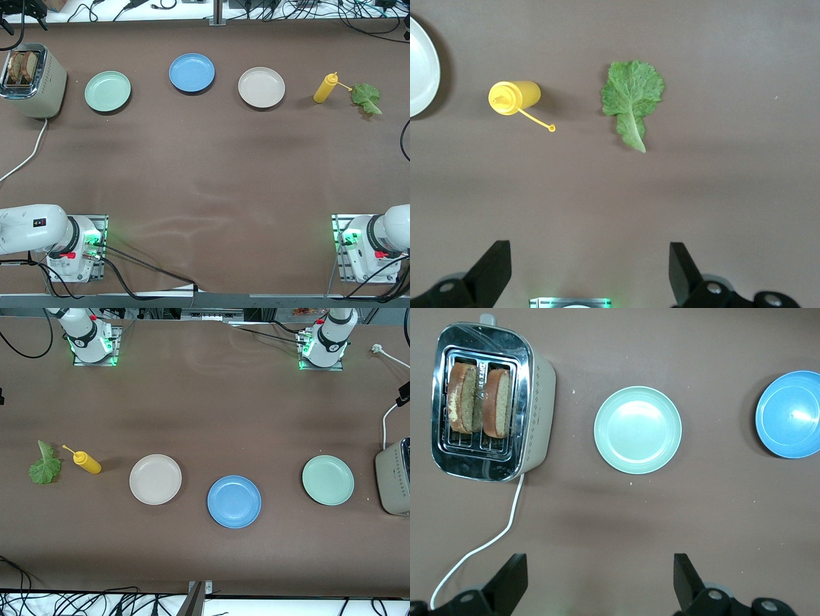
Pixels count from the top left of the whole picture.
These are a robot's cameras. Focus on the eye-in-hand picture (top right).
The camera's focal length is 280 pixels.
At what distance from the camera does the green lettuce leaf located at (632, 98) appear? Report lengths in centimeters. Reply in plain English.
The distance from the camera to the green lettuce leaf located at (632, 98) is 51.0 centimeters.
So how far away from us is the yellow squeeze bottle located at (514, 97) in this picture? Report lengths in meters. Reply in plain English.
The yellow squeeze bottle located at (514, 97) lies at roughly 0.377 meters from the camera.
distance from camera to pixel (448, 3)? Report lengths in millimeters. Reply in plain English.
The distance from the camera to pixel (448, 3) is 468 millimeters.
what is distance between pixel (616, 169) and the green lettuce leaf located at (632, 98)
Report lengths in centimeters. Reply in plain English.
The 3D distance between pixel (616, 169) and the green lettuce leaf located at (632, 98) comes to 15.2 centimeters.
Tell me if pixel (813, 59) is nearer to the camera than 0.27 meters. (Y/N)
N
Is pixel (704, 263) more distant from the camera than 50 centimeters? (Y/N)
Y
